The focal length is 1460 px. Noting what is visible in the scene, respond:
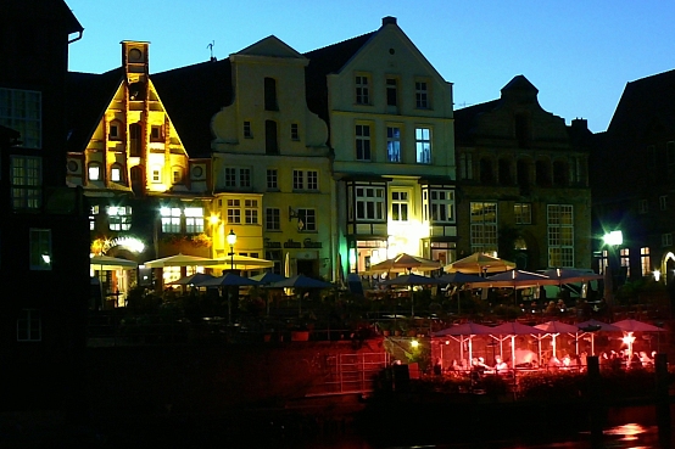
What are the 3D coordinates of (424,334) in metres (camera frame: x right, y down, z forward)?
(2.99, 3.77, 50.75)

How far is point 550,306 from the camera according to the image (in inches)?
2182

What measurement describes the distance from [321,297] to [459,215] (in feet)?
54.3

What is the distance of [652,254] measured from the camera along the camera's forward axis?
79673 mm

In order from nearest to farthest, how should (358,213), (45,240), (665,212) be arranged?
1. (45,240)
2. (358,213)
3. (665,212)

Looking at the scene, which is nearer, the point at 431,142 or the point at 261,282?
the point at 261,282

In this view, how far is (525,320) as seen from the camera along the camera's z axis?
174ft

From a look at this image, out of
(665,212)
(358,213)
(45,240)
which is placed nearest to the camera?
(45,240)

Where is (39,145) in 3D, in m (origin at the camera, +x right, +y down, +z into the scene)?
(-9.56, -2.54, 46.57)

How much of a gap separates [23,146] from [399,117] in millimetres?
25558

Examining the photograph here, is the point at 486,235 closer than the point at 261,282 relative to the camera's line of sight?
No

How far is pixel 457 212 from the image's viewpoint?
69615 mm

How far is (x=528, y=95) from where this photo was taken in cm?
7292

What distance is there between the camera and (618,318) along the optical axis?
2237 inches

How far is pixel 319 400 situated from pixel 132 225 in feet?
46.4

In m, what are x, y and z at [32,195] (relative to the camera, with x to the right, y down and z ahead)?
(-9.50, -0.91, 45.22)

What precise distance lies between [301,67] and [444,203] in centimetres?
986

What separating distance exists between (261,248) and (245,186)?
2.79 m

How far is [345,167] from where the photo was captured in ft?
218

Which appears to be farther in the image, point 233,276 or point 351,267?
point 351,267

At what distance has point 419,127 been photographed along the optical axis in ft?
226

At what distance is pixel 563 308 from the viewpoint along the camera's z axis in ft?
183

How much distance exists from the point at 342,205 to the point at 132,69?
475 inches
